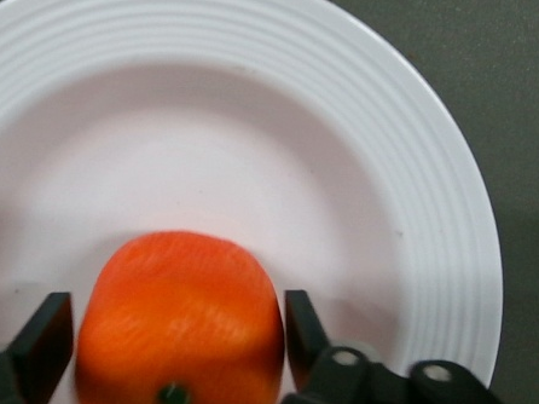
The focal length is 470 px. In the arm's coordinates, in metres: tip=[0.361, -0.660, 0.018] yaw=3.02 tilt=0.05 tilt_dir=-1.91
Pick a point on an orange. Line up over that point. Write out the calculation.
Orange: at (178, 333)
Going straight down, the gripper lands at: (179, 329)
Error right in the picture ≈ 0.002 m
Error up in the picture ≈ 0.015 m
Picture right, in the arm's axes = (cos(yaw), sin(yaw)) = (cos(3.02), sin(3.02)) = (-0.993, 0.121)
Picture up, in the arm's axes = (-sin(yaw), cos(yaw)) = (-0.121, -0.993)
Move = error right * picture right + error up * picture up = 0.002 * (-0.993, 0.121) + 0.015 * (-0.121, -0.993) = (-0.004, -0.015) m
New position = tip + move = (0.361, -0.660) + (-0.004, -0.015) = (0.357, -0.675) m
Distance to move = sqrt((-0.004)^2 + (-0.015)^2) = 0.016 m
Lined up before moving (within 0.02 m)? 0.016 < 0.02, so yes
